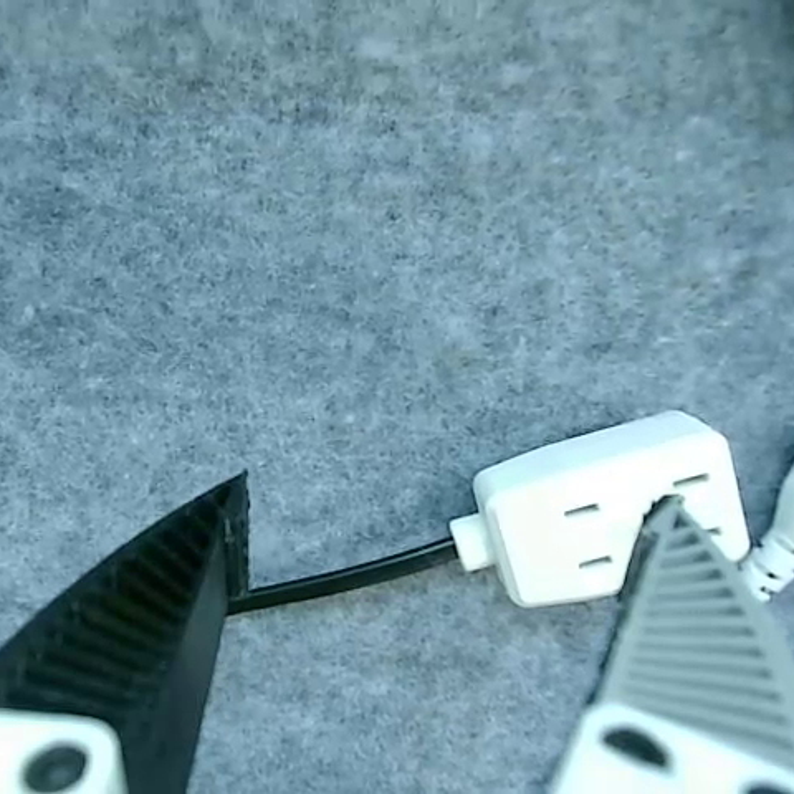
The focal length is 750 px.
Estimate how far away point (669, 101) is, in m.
0.153
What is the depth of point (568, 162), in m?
0.156
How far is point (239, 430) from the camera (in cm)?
17.2
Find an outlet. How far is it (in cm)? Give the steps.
Position in the image: (586, 498)
Edge pixels: (459, 550), (735, 478)
Apparent size = √((735 - 459)² + (550 - 478)²) = 285 px
Physical size ≈ 5.6 cm
Depth = focal length · physical size / apparent size = 750 · 5.6 / 285 = 14.7 cm
